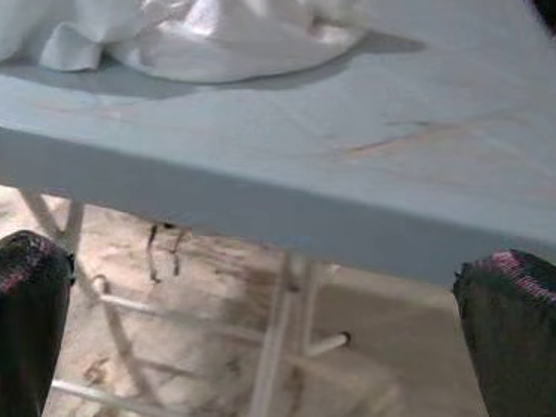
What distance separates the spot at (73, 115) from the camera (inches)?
Roughly 13.9 inches from the viewpoint.
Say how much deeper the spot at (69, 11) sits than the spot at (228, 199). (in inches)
Approximately 3.1 inches.
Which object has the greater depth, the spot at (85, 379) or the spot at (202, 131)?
the spot at (85, 379)
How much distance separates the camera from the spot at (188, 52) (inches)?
Maybe 16.3 inches.
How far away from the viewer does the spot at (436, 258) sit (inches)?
The depth is 12.1 inches.
